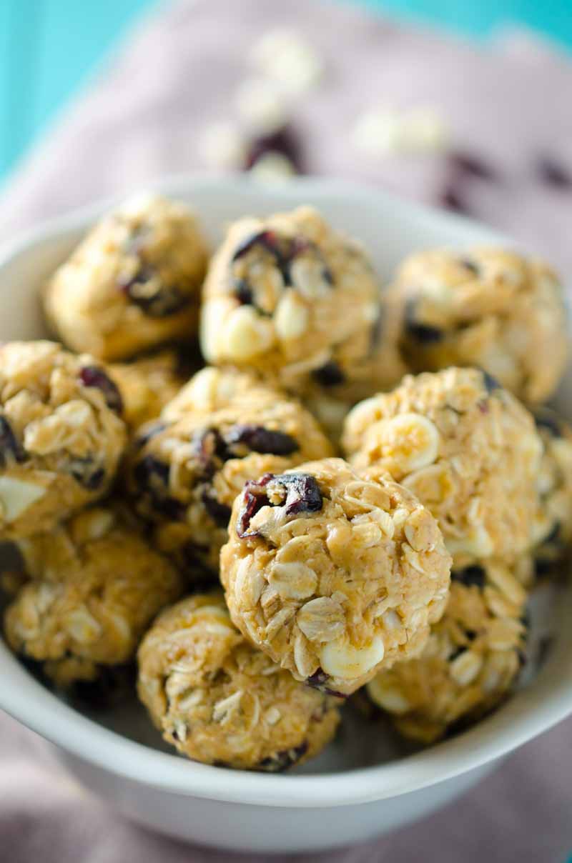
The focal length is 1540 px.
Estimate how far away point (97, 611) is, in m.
0.272
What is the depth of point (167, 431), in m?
0.275
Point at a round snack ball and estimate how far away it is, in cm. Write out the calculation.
Position in the image: (332, 572)
Edges: (237, 498), (424, 641)
Span in pixels = sqrt((424 - 237)**2 + (641 - 498)**2) = 235 px
True span ~ 3.6 cm
Depth = focal length * true span / span in pixels = 1540 * 3.6 / 235 = 23.6 cm
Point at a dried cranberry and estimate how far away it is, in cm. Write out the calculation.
Position in the image: (262, 440)
Edges: (227, 434), (299, 447)
Span in pixels = sqrt((299 - 227)**2 + (447 - 434)**2) = 73 px
True span ~ 1.3 cm
Depth = focal length * true span / span in pixels = 1540 * 1.3 / 73 = 27.4 cm
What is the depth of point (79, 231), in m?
0.324
